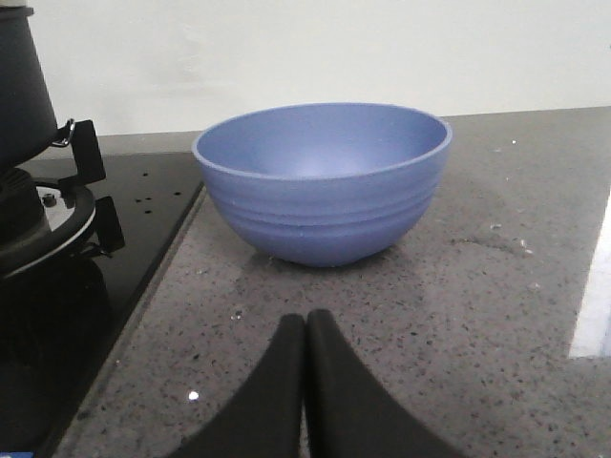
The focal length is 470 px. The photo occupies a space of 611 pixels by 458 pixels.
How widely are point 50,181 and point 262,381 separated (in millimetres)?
376

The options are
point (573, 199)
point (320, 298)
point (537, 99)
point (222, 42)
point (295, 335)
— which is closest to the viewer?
point (295, 335)

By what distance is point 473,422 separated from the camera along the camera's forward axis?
0.585 ft

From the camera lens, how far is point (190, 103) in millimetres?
565

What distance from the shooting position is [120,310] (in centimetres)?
24.4

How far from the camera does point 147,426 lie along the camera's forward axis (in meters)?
0.184

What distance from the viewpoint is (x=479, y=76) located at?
1.863ft

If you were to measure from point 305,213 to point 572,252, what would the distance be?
6.65 inches

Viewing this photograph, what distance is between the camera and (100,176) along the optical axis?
39.0 centimetres

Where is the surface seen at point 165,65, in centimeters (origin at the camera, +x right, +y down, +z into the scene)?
(-16.7, -17.8, 54.5)

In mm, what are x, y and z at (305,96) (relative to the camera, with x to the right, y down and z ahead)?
(-5, -149, 568)

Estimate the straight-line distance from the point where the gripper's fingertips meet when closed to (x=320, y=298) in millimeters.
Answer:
136

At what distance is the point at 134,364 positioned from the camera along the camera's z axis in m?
0.215

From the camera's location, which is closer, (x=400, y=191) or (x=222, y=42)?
(x=400, y=191)

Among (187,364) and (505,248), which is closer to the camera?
(187,364)

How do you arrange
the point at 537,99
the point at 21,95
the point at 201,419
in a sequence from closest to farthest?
the point at 201,419, the point at 21,95, the point at 537,99

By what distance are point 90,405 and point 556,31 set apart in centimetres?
59.7

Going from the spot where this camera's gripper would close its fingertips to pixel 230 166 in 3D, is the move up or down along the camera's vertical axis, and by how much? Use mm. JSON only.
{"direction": "up", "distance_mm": 66}

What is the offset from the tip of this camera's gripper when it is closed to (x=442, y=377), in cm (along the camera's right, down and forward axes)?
(5.6, 3.5, 8.2)

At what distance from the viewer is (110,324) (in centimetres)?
23.4

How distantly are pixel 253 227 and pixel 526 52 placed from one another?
1.557 feet

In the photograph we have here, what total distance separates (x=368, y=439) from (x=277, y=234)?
171 millimetres

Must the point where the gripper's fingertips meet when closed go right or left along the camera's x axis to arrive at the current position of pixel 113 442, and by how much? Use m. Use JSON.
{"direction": "left", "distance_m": 0.075}

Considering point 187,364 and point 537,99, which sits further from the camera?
point 537,99

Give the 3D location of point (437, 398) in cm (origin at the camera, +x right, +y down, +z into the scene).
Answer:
(5.2, 7.2, 18.9)

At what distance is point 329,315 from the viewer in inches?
4.26

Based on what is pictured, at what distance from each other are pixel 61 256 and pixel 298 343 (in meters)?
0.255
